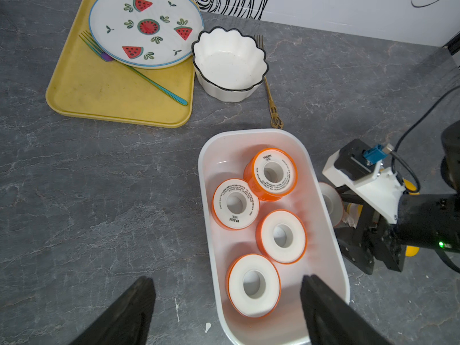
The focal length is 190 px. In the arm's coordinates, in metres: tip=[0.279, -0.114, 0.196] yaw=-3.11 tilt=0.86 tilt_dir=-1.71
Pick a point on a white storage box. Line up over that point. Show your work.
White storage box: pixel (229, 150)
Going straight down, the gripper lands at: (200, 264)
Error right in the image ≈ 0.037 m
Error up in the image ≈ 0.154 m
Image right, in the arm's axes = (cos(yaw), sin(yaw)) = (cos(-3.11), sin(-3.11)) = (-1.000, -0.032)
Image up, in the arm's axes = (-sin(yaw), cos(yaw)) = (0.032, -1.000)
Move = error right × image right + error up × image up = 0.037 × (-1.000, -0.032) + 0.154 × (0.032, -1.000) = (-0.032, -0.155) m
Goal = tip + move = (0.279, -0.114) + (-0.032, -0.155) = (0.247, -0.269) m
Length of the move = √((-0.032)² + (-0.155)²) = 0.158 m
Lined up before the move (within 0.02 m)? 0.158 ≥ 0.02, so no
